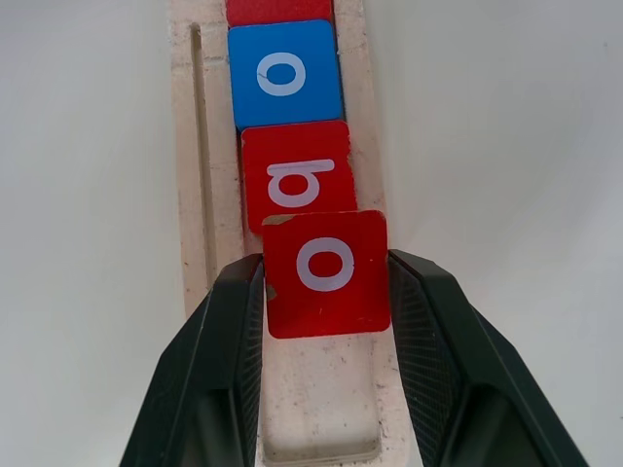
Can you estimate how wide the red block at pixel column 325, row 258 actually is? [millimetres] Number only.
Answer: 30
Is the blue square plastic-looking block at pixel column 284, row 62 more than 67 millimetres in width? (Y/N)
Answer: N
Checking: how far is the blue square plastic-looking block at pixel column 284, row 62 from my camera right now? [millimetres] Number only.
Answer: 110
